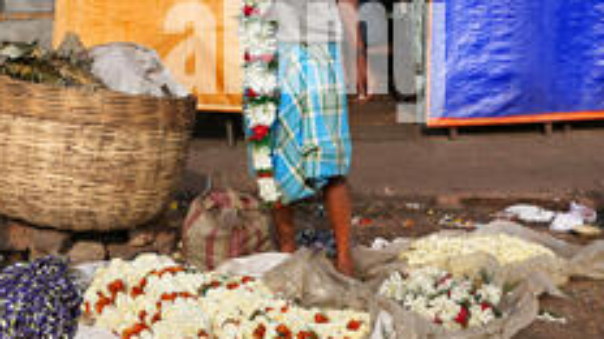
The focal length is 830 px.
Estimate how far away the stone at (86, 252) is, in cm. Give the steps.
Endpoints: (66, 254), (104, 248)
Physical size ≈ 19.8 cm
Apparent size = √((104 - 66)² + (254 - 248)²) = 38 px
Distance from the camera = focal length · physical size / apparent size = 830 · 19.8 / 38 = 432.5 cm
